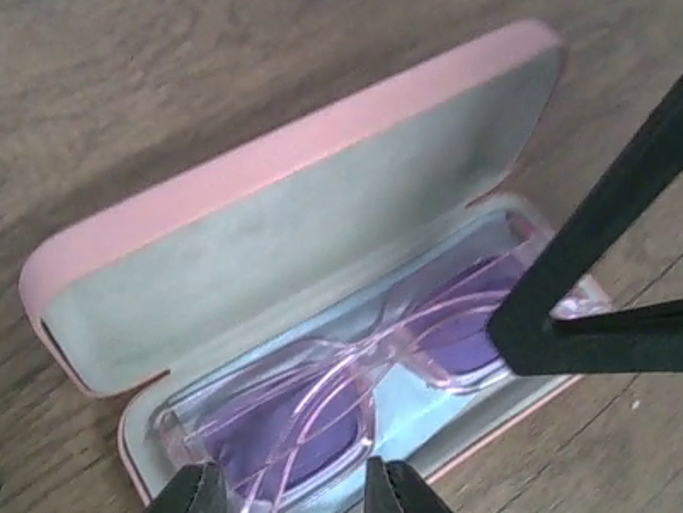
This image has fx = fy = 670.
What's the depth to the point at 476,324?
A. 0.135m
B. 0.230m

B. 0.230m

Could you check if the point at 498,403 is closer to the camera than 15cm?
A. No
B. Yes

A. No

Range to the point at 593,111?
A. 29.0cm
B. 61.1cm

A. 29.0cm

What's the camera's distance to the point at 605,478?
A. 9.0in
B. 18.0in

A. 9.0in

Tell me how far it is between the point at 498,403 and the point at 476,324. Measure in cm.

2.8cm

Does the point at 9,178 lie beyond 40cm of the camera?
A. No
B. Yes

A. No

